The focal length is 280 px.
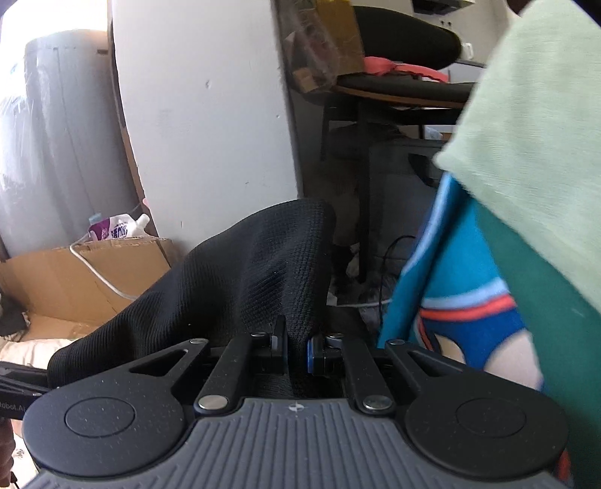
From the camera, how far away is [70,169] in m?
0.481

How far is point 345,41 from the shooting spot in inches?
13.42

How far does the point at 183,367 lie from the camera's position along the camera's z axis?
0.069 metres

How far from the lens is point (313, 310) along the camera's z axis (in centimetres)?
11.1

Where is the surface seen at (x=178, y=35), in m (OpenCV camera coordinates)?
(-0.153, -0.277, 0.248)

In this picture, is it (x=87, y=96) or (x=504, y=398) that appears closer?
(x=504, y=398)

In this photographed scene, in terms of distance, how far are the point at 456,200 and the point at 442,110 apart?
1.536ft

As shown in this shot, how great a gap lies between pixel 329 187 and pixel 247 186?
293 millimetres

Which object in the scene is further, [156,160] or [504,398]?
[156,160]

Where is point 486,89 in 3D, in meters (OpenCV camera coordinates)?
(0.095, -0.084, 0.100)

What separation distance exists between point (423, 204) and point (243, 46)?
40.9cm

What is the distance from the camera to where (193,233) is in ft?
1.290

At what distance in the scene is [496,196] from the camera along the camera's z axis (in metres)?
0.097

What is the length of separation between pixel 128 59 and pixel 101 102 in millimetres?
462

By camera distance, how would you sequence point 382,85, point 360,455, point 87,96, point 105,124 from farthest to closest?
point 105,124 → point 87,96 → point 382,85 → point 360,455

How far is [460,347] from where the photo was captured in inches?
5.54

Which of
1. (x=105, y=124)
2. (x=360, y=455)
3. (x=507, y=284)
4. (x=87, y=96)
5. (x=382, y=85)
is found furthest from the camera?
(x=105, y=124)

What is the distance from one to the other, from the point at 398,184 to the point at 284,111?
0.285 meters

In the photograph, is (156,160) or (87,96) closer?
(156,160)

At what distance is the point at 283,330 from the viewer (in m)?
0.105

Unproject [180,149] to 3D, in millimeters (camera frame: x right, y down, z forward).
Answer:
(-157, -140, 332)

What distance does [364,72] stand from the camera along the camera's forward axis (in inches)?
15.64

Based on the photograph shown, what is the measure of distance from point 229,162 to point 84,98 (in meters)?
0.571
